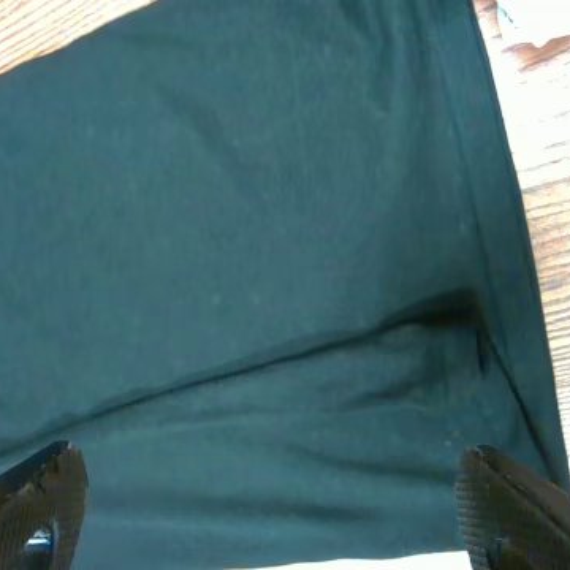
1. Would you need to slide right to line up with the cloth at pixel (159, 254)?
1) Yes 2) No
2)
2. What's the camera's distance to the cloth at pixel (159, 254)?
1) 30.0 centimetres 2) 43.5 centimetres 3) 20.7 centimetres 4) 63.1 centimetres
1)
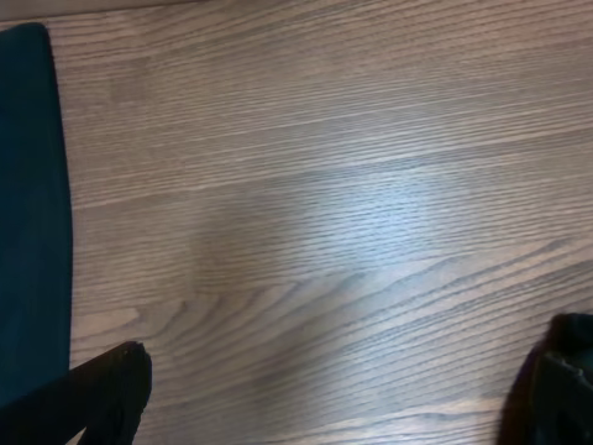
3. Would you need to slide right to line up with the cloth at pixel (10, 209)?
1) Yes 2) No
2)
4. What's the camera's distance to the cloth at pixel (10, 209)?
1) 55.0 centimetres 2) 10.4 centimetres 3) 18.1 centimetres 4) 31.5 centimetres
4)
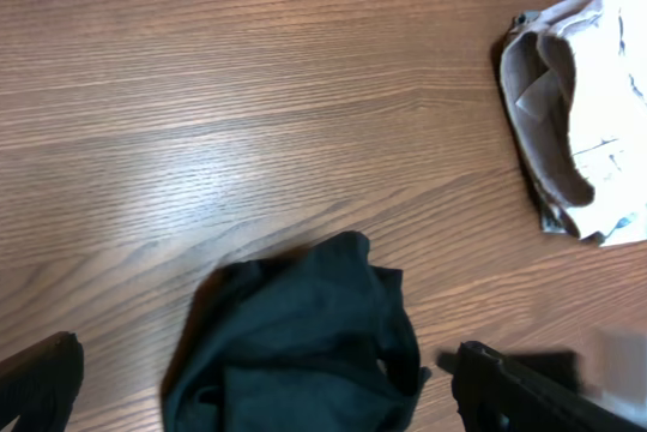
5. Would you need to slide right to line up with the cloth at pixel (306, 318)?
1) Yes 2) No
1)
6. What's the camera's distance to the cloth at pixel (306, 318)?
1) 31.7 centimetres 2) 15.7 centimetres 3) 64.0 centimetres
1)
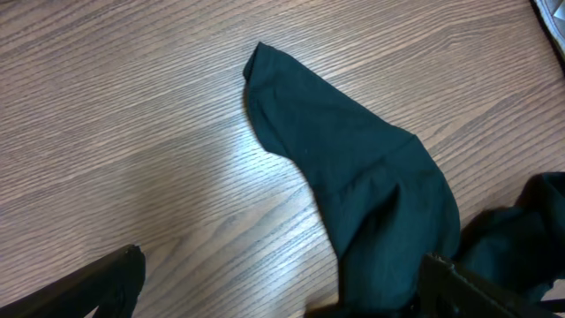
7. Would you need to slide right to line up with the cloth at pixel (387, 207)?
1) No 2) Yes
2)
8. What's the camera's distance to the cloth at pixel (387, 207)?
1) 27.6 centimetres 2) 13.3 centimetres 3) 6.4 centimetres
1)
